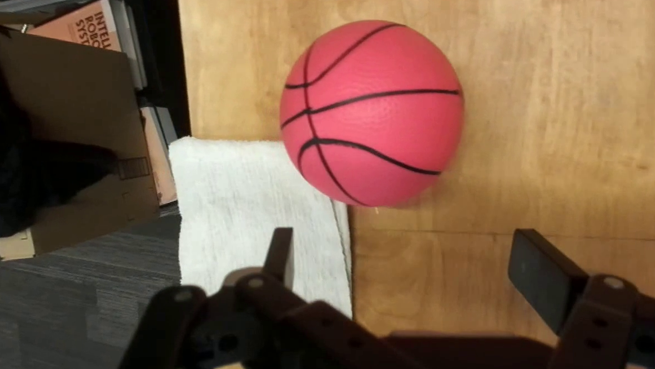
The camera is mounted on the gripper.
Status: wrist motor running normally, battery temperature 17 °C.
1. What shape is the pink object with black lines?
It is round, like a sphere.
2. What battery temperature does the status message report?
The status message reports a battery temperature of 17 °C.
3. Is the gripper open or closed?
It is open.
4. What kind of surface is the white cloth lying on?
The cloth is lying on a light brown wooden tabletop.
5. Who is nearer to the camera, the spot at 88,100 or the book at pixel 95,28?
spot at 88,100
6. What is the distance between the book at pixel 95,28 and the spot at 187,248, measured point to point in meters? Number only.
0.646
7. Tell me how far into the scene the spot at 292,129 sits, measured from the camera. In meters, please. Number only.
0.239
